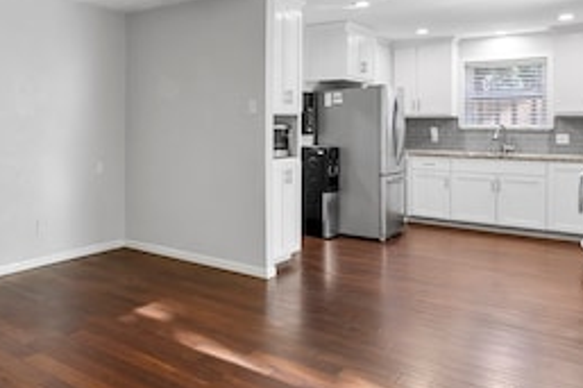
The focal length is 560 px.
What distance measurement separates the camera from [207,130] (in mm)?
5214

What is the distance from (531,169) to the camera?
24.8ft

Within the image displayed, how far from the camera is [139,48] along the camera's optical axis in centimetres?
551

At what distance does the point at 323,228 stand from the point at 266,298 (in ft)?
8.28

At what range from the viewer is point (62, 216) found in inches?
200

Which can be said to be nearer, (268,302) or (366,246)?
(268,302)

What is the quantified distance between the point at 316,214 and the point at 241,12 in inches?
113

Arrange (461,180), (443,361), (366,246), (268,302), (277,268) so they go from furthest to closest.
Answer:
(461,180), (366,246), (277,268), (268,302), (443,361)

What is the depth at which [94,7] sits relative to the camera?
16.8 ft

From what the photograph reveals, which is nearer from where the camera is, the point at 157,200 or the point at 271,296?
the point at 271,296

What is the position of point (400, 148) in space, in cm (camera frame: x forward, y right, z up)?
(747, 119, 61)

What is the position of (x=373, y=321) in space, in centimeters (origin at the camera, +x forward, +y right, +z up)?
(425, 46, -81)

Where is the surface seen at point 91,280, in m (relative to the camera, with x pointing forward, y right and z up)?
(4.60, -1.67, -0.73)

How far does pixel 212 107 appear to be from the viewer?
517cm

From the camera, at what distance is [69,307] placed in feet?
12.8

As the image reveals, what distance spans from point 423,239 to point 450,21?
249cm

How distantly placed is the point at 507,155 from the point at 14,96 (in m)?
5.92

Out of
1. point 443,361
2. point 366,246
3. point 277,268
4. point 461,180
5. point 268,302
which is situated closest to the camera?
point 443,361

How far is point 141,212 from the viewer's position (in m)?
5.70

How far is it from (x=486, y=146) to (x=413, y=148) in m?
0.86

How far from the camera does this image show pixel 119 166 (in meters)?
5.69

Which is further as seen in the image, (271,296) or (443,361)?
(271,296)

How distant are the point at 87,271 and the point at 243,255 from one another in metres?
1.39
